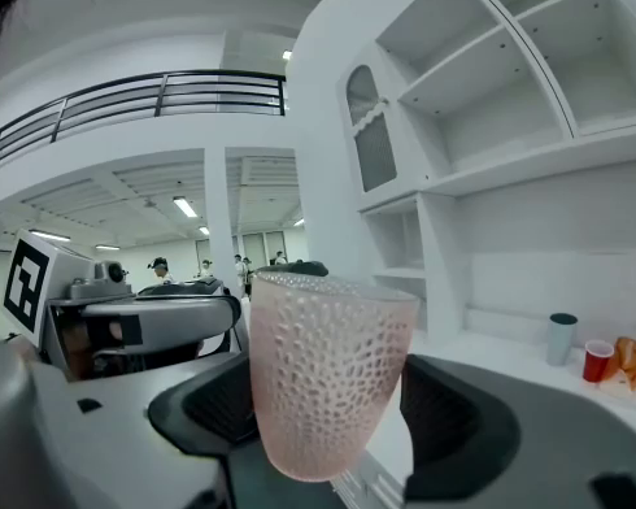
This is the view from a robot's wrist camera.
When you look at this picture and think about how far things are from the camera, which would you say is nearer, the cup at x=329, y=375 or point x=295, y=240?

The cup at x=329, y=375

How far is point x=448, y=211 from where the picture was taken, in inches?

Approximately 22.7 inches

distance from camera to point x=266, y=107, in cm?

Approximately 223.3 centimeters

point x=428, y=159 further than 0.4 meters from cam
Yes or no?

Yes

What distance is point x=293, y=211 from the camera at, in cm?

Approximately 409.0 centimeters

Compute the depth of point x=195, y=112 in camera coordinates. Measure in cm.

Approximately 190.6 centimeters

